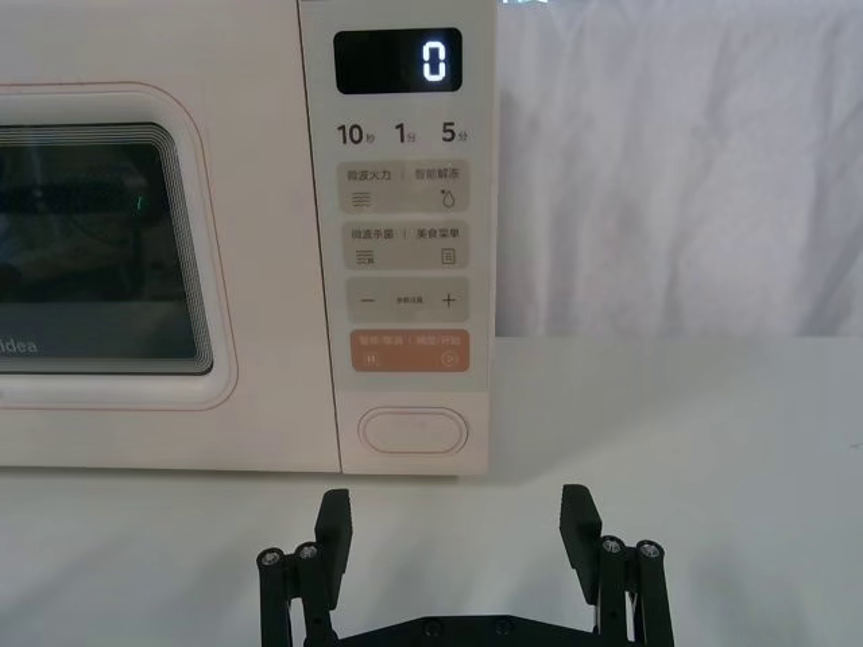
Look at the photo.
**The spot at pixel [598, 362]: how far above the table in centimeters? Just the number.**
0.0

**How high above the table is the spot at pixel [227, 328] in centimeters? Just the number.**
9.8

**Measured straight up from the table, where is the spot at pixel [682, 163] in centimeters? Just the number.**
15.1

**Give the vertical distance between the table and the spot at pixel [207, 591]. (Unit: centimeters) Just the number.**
0.0

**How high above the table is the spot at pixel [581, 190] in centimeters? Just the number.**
12.4

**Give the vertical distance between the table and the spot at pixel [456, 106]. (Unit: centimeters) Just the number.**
20.1

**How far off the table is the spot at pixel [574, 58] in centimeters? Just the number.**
24.4

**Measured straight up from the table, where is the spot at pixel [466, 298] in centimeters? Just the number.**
11.6

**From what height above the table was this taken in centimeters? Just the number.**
19.9

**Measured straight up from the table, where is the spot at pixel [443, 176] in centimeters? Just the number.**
17.2

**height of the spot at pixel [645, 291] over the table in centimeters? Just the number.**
1.9

